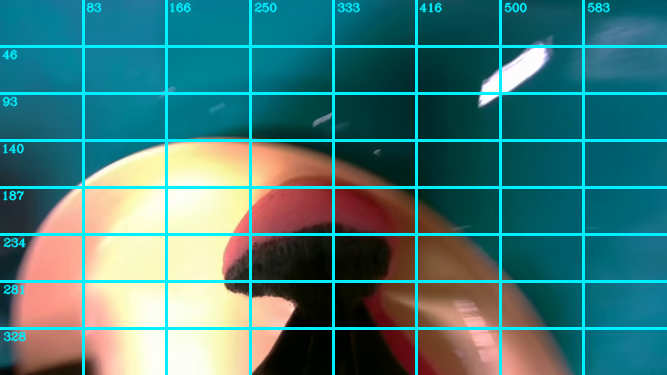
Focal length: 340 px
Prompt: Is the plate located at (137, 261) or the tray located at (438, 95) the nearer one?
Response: The tray.

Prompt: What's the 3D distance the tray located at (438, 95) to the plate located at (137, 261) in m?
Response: 0.122 m.

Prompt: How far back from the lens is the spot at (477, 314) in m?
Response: 0.102 m.

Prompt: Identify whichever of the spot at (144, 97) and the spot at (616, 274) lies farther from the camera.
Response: The spot at (144, 97).

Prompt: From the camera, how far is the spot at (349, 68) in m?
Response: 0.097 m.

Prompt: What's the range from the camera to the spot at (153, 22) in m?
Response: 0.108 m.

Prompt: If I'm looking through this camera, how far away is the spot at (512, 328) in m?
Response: 0.100 m.

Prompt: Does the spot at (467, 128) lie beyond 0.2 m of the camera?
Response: No.

